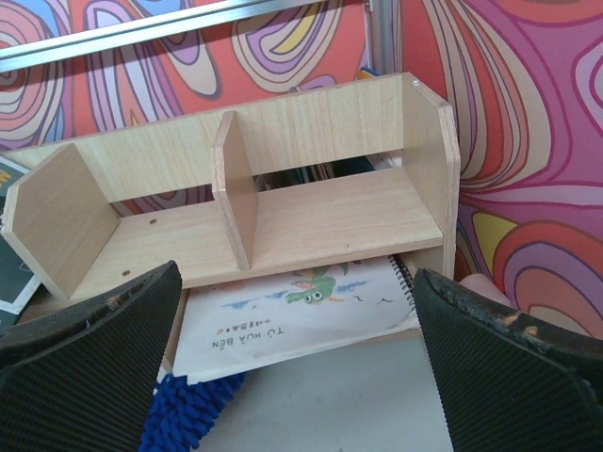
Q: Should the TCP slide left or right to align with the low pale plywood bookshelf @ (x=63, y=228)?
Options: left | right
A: left
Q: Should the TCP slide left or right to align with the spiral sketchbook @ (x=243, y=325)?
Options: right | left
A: left
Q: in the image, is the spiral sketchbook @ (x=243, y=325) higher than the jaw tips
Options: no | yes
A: no
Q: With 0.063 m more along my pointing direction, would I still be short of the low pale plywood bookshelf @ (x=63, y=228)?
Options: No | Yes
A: Yes
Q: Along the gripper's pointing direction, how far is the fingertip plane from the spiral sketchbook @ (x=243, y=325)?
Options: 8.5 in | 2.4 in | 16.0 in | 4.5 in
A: 4.5 in
